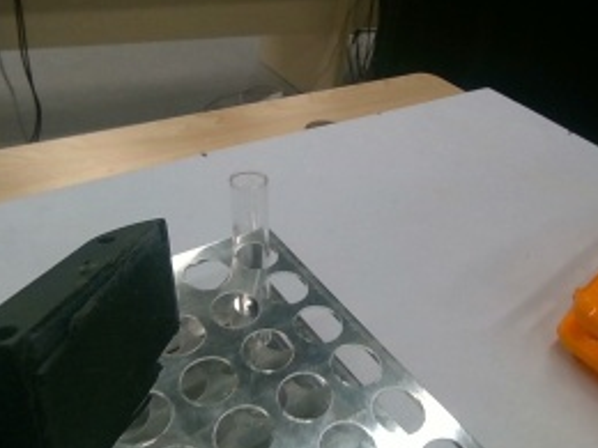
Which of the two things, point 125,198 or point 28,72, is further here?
point 28,72

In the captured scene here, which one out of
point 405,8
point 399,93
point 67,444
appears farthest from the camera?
point 405,8

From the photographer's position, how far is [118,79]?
202.6cm

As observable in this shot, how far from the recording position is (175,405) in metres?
0.167

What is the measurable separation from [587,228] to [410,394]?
305 mm

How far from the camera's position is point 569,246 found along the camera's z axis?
372 mm

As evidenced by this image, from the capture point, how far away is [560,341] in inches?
11.59

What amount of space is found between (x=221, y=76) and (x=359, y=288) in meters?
1.982

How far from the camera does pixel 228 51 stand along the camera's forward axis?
2.379m

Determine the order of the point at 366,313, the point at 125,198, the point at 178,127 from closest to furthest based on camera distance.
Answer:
the point at 366,313 < the point at 125,198 < the point at 178,127

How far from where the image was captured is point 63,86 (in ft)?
6.324

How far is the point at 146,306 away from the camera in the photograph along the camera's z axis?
0.081 meters

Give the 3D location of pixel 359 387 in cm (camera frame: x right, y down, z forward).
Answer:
(2.2, 5.8, 17.7)

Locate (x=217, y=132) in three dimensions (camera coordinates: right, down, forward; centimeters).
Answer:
(-7.7, -8.9, 49.8)

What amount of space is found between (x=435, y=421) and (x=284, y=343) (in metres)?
0.062

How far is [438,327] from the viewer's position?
29.9cm

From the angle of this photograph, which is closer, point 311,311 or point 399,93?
point 311,311

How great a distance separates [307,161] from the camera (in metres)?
0.436

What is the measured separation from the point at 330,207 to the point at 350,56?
1604 mm

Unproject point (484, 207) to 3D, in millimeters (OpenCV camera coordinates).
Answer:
(157, -14, 407)

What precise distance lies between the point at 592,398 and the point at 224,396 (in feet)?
0.710

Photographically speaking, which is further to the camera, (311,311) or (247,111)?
(247,111)

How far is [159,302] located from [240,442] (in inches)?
3.63
